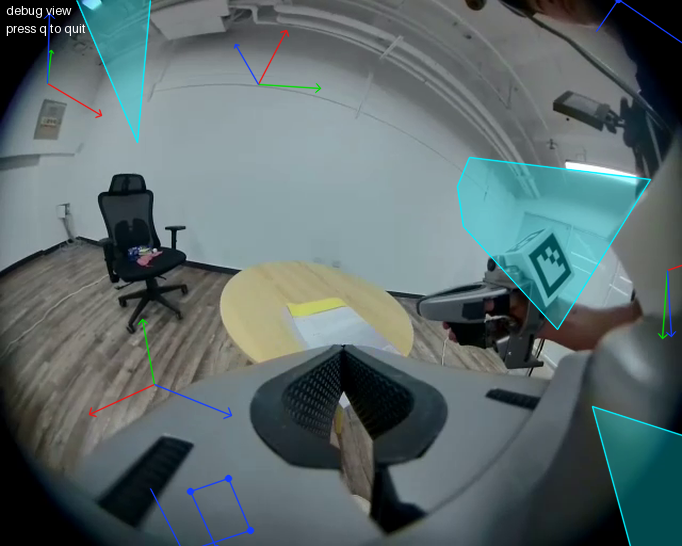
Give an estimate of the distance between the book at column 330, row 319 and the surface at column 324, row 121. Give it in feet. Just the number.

6.3

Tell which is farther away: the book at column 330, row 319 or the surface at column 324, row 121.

surface at column 324, row 121

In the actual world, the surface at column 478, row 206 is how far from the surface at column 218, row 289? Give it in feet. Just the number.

12.8

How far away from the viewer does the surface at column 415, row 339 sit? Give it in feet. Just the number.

5.0

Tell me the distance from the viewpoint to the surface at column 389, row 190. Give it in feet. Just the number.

5.8

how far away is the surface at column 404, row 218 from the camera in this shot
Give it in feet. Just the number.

6.4

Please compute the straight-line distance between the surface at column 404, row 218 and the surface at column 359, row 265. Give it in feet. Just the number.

2.8

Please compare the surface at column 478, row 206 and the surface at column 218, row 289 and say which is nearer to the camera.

surface at column 218, row 289

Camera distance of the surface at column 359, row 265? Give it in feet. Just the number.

6.8

